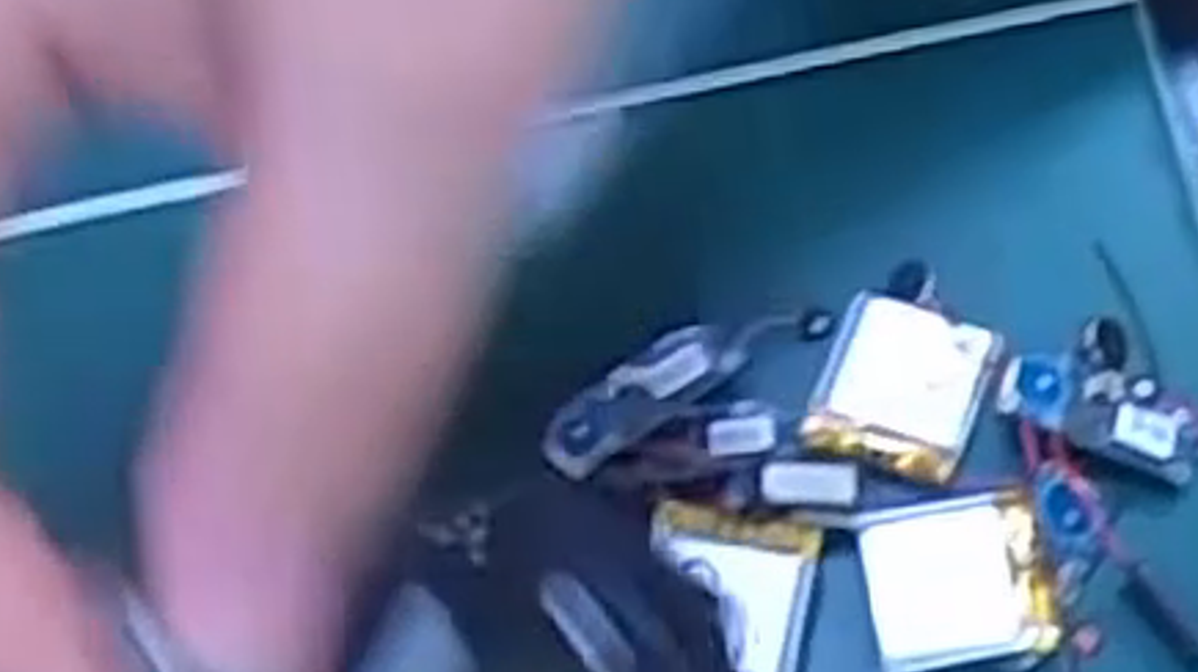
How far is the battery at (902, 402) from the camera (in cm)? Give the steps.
Edges: (934, 308), (872, 470)
True span ≈ 2.4 cm
Apparent span = √((934 - 872)² + (470 - 308)²) = 173 px
Focal length ≈ 1910 px
Depth = focal length × true span / apparent span = 1910 × 2.4 / 173 = 26.5 cm
